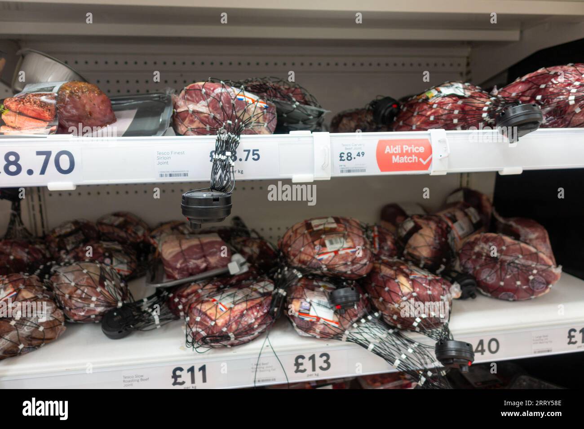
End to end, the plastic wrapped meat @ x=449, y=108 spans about 16 cm.
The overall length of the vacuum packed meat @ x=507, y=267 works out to 16 cm.
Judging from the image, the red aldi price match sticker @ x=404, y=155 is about 7 cm long.
